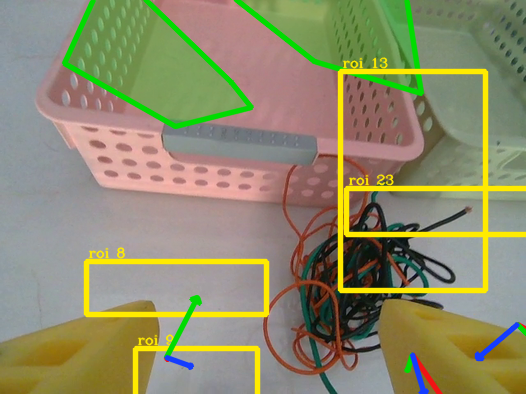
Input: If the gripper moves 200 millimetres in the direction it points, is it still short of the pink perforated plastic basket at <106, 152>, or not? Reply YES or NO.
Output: NO
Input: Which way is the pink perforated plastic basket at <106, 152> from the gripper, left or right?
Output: left
